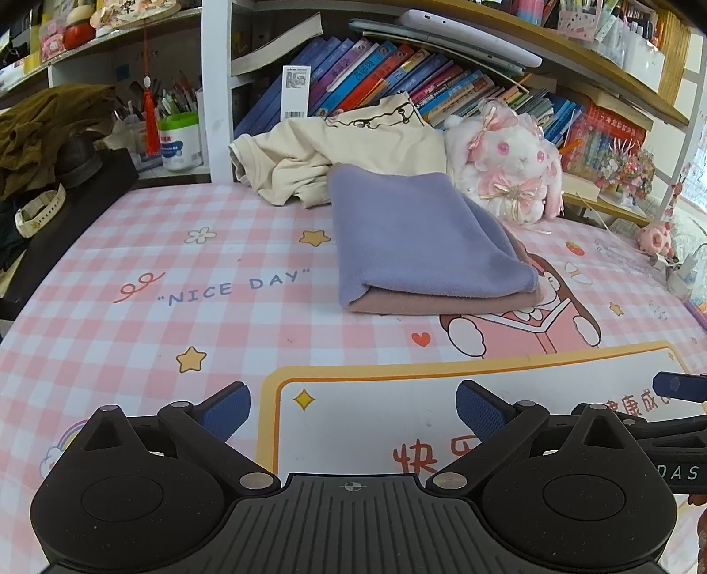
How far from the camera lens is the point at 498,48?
332mm

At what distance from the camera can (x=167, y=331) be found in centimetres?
25.2

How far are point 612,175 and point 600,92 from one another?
0.181 m

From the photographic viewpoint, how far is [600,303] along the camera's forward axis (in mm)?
340

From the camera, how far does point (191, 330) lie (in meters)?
0.257

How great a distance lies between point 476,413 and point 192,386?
195mm

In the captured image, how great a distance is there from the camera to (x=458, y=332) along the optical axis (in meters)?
0.283

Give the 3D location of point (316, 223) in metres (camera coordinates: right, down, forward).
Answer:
(-0.047, -0.100, 0.396)

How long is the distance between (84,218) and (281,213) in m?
0.309

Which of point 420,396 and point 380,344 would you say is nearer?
point 420,396

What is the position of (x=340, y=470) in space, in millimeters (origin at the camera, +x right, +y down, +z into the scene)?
(-9, 103, 187)

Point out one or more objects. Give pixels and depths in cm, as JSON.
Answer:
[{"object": "mat", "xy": [186, 309], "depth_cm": 27.3}]

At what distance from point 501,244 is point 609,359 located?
17.4 centimetres

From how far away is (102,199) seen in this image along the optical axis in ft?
1.284

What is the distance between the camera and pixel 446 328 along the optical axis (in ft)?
0.936

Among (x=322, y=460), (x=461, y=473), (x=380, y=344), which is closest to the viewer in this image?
(x=461, y=473)

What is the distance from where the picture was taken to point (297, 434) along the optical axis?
203mm

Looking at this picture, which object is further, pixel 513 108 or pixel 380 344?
pixel 513 108
